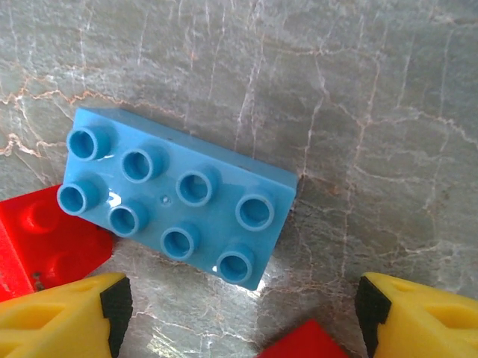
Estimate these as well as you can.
To get the red lego at pixel 50,247 closer to the gripper, should someone slide it right or left in the camera image?
A) left
B) right
-> B)
If a divider is placed between the red lego at pixel 50,247 and the small blue lego at pixel 202,203, on which side of it in the image does the small blue lego at pixel 202,203 end up, left or right?
A) left
B) right
-> B)
